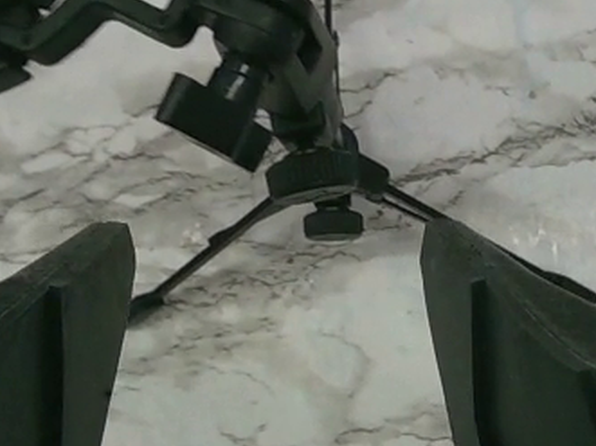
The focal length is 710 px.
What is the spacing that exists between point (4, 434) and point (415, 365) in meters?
0.233

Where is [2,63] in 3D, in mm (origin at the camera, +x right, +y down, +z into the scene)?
(-59, -32, 138)

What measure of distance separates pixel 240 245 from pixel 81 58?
0.122 metres

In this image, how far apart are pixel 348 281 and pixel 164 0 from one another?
0.161 metres

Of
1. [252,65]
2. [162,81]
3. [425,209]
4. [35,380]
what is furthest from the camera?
[162,81]

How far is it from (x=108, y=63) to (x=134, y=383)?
15.0cm

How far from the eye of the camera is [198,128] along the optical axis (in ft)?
0.421

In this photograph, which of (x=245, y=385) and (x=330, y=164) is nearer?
(x=330, y=164)

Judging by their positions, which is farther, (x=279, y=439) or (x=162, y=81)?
(x=162, y=81)

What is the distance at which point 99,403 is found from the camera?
129 millimetres

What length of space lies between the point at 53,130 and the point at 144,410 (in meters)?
0.137

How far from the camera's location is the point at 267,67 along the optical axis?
0.424 feet

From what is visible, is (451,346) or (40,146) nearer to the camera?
(451,346)

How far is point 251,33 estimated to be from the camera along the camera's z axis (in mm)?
125

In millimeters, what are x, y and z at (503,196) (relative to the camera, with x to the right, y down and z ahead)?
(89, -12, 306)

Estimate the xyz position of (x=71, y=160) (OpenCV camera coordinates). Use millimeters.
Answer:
(-107, -30, 334)

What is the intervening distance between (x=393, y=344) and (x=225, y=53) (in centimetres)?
20.2

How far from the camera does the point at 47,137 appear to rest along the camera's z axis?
337 millimetres

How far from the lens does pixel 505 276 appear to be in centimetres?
10.8

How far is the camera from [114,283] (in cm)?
13.7

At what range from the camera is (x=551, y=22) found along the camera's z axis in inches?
12.24

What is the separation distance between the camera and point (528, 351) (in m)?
0.086

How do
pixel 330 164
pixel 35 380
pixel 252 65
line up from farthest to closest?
1. pixel 330 164
2. pixel 252 65
3. pixel 35 380
